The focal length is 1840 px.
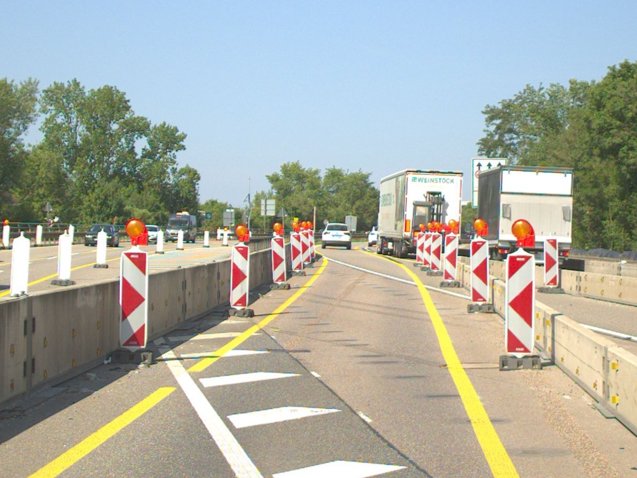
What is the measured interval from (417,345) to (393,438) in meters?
9.99

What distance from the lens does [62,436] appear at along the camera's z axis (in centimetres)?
1314

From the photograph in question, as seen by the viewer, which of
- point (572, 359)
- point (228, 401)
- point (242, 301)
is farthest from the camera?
point (242, 301)

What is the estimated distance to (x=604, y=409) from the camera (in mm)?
15444

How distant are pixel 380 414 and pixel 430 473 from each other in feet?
12.0

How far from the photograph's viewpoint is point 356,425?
1442cm

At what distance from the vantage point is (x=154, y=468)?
38.0 ft

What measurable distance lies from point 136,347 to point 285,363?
1788 mm

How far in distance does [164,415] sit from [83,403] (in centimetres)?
119

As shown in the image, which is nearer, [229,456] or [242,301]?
[229,456]

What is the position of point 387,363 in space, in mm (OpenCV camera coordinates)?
(787, 1395, 20820)

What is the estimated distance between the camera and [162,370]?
19.3m

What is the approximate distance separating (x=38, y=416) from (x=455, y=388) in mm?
4674

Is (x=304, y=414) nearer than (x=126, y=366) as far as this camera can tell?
Yes

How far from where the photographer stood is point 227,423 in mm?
14255

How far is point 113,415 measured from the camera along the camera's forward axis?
14630 mm

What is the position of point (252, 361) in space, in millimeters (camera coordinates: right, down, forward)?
(-747, 1380, 20833)

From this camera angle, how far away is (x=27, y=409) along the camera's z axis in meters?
14.7

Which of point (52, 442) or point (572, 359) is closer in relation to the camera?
point (52, 442)

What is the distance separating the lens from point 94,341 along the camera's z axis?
17926mm

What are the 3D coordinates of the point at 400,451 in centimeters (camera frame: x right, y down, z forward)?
(57, 146, 1274)

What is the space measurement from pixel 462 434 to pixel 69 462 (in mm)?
3401

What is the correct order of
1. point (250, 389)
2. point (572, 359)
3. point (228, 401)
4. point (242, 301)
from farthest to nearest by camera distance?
point (242, 301), point (572, 359), point (250, 389), point (228, 401)
